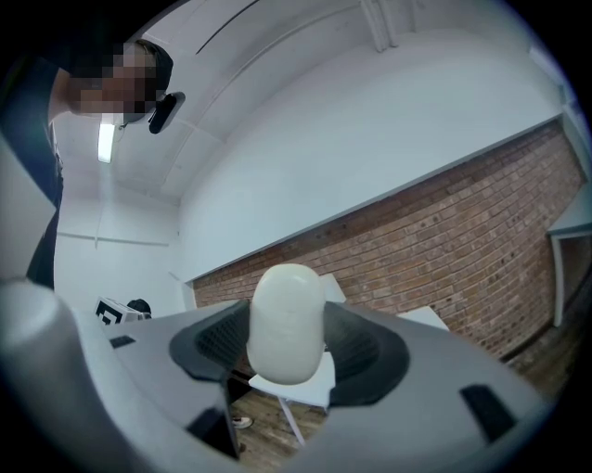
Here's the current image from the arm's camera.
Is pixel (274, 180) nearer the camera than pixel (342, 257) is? no
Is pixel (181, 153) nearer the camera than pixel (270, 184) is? no
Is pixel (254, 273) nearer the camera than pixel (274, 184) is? no
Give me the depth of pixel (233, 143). That's 1.484 m.
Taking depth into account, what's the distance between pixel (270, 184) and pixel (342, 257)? Roughly 0.779 m.
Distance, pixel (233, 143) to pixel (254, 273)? Roughly 1.581 m.
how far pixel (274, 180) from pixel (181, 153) approx 1.607 m
